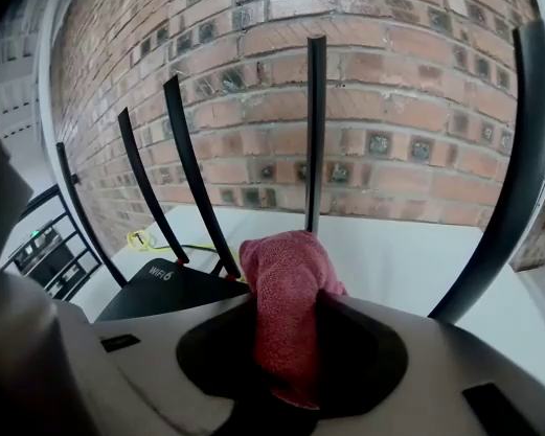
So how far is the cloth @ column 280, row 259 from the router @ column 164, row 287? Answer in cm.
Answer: 15.3 centimeters
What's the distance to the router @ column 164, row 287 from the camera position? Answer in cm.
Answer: About 15.9 centimeters from the camera.
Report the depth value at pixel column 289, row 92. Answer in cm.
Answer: Looks like 22.3 centimeters.
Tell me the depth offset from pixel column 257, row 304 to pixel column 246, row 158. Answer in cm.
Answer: 22.9 centimeters behind.
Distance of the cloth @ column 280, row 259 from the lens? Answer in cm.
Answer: Its depth is about 9.6 centimeters.
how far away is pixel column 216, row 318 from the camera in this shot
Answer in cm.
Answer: That's 6.7 centimeters.
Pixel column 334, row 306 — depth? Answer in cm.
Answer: 7.7 centimeters.
